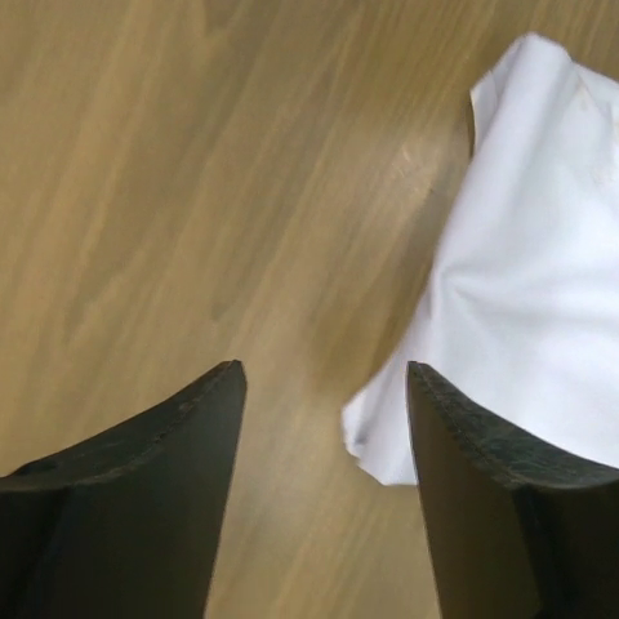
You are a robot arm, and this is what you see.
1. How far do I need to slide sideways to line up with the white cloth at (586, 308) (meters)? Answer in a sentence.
I'd say 0.122 m to the right.
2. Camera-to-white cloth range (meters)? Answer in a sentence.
It's 0.240 m away.
